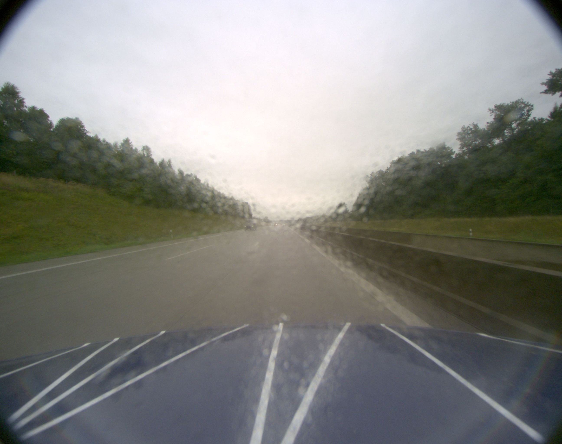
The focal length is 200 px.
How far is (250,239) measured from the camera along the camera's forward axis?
66.5ft

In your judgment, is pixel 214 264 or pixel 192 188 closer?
pixel 214 264

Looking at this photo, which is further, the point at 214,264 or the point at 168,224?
the point at 168,224

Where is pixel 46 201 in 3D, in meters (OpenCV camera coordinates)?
(-22.83, -2.16, 19.08)

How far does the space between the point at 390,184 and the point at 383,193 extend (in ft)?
32.9

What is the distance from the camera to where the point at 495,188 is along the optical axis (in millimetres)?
35695

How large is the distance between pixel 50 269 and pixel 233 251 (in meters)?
7.59

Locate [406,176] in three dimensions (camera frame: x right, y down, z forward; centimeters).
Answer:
(4158, -1609, 6607)

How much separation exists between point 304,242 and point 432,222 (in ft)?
111

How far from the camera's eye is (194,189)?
2138 inches

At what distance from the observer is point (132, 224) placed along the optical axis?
2383 centimetres

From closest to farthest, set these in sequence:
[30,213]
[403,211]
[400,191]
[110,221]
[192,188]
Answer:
[30,213] < [110,221] < [192,188] < [403,211] < [400,191]

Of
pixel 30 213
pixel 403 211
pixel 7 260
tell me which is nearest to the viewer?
pixel 7 260

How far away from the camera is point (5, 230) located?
1267cm

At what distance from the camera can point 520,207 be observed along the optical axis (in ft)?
101

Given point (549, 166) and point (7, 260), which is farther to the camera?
point (549, 166)

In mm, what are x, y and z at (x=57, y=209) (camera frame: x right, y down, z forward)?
(-21878, -1430, 19204)

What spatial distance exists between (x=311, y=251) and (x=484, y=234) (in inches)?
1123

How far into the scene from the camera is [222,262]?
8510 millimetres

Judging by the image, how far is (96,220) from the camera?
1971 centimetres

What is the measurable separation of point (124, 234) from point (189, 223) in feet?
60.2

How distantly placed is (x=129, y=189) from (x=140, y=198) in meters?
1.99

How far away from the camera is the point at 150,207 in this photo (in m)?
36.2
